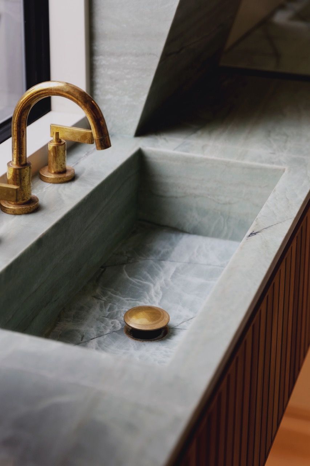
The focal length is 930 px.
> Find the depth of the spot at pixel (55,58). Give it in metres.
~1.60 meters
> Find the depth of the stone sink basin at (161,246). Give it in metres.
~1.56 meters
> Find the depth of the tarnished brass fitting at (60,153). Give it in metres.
~1.43 meters
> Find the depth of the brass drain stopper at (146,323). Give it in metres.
~1.33 meters
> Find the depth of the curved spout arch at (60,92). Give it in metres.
~1.29 meters
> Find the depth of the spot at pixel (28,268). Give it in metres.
~1.27 meters
